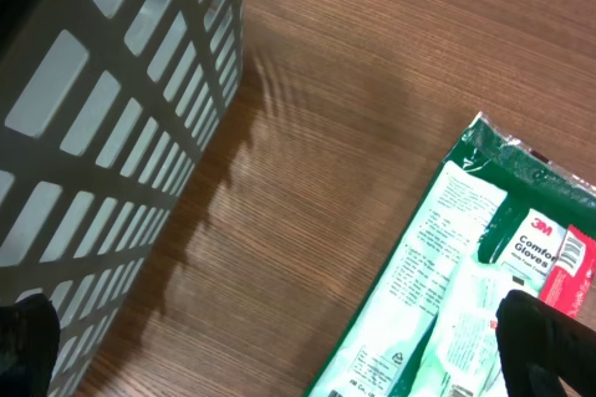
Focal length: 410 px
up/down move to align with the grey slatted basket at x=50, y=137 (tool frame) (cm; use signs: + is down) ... -2.6
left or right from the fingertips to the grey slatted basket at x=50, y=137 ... left
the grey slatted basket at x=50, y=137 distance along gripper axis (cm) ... 4.9
